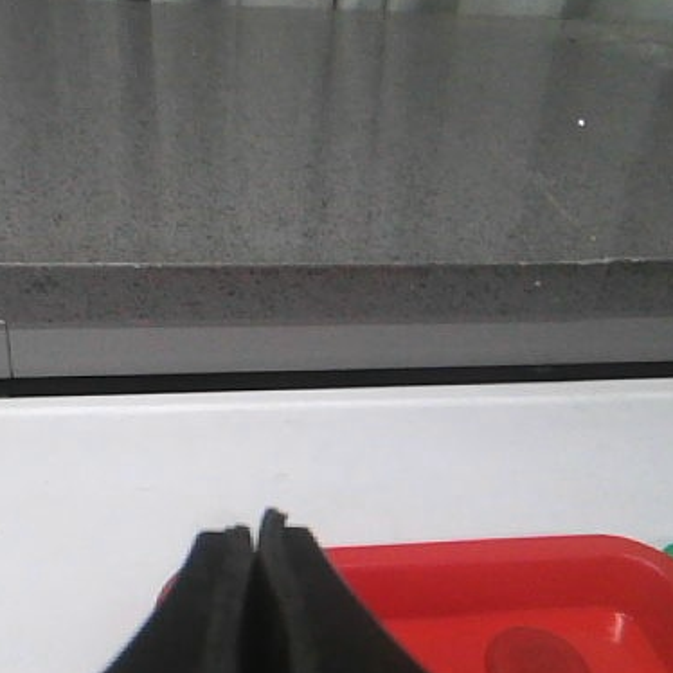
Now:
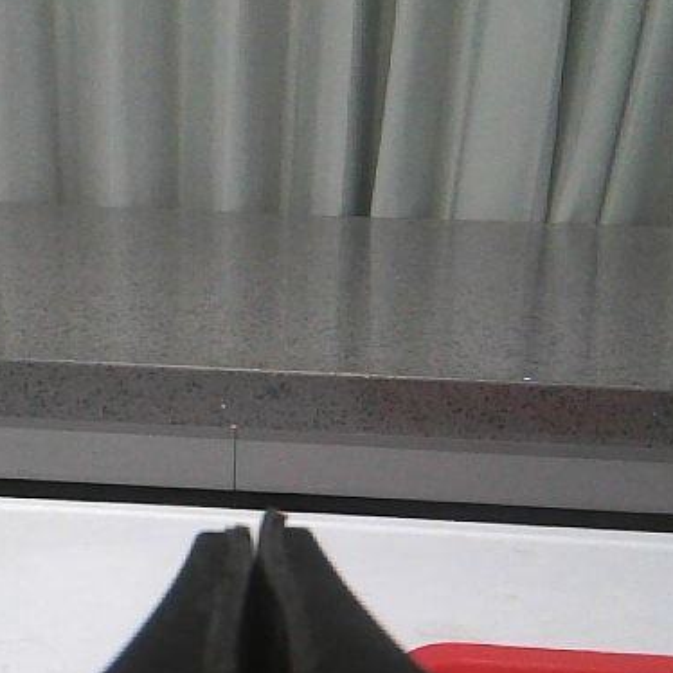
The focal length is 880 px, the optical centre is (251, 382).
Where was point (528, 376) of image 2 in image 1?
[296, 255]
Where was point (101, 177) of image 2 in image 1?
out of view
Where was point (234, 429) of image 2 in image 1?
[1, 323]
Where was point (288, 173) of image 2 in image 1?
out of view
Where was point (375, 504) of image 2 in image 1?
[155, 379]
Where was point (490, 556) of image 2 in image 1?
[262, 430]
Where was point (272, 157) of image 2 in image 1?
out of view
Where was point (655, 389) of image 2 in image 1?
[413, 264]
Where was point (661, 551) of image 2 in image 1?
[414, 407]
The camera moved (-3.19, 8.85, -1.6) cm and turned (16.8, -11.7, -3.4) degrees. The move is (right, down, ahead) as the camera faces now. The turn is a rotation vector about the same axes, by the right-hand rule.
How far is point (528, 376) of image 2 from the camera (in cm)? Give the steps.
Match in image 1: (296, 255)
Lens distortion: small
With the camera's turn undone = (296, 255) rotated by (-16.8, 11.7, 3.4) degrees = (482, 524)
Shift in y = 524 − 376 = 148 px
Pixels from centre = 524 − 382 = 142 px
Depth = (focal length × move down − pixels from centre × move ahead) / shift = (880 × 8.85 − 142 × (-1.6)) / 148 = (7788 − (-227.2)) / 148 = 8015.2 / 148 = 54.2 cm
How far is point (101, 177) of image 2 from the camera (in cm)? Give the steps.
Match in image 1: out of view, so can't triangulate
Estimated depth ≈ 113.0 cm
